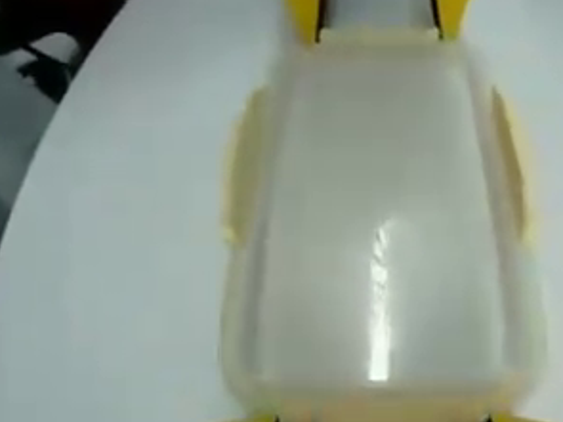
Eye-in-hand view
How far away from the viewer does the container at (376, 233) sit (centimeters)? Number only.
13.7

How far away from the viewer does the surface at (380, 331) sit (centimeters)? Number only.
12.0

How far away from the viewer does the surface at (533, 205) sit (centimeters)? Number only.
14.0

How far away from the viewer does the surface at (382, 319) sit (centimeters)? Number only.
12.2

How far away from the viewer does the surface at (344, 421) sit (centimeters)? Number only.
10.9

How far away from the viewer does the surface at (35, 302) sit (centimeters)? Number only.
17.1

